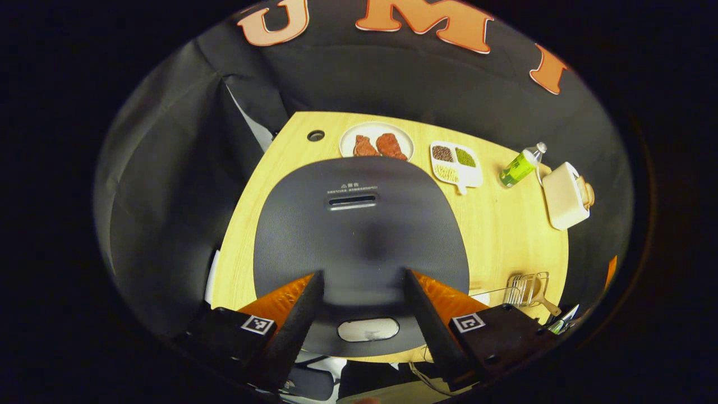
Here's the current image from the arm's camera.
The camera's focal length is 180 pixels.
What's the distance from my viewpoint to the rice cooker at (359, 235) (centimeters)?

17.1

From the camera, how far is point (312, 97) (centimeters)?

57.8

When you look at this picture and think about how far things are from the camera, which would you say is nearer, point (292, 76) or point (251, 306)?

point (251, 306)

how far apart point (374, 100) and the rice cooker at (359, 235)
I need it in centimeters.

58.2

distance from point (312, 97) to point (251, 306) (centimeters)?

75.4

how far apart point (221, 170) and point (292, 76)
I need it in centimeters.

57.5

